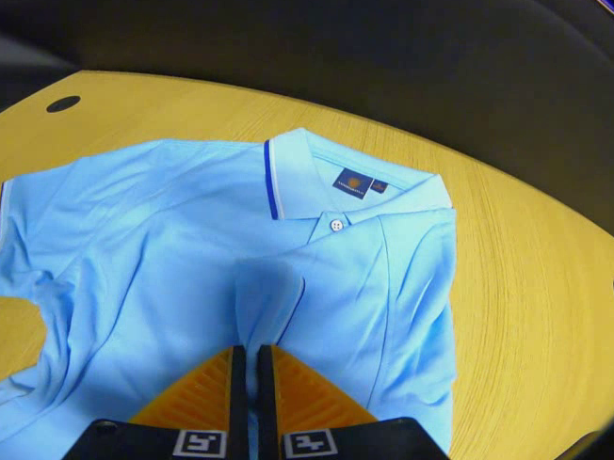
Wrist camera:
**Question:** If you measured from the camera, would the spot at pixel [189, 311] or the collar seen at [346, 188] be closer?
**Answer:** The spot at pixel [189, 311] is closer to the camera.

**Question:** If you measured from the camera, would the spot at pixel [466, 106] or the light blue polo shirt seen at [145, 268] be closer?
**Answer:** The light blue polo shirt seen at [145, 268] is closer to the camera.

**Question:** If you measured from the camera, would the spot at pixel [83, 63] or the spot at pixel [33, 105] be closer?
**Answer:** The spot at pixel [33, 105] is closer to the camera.

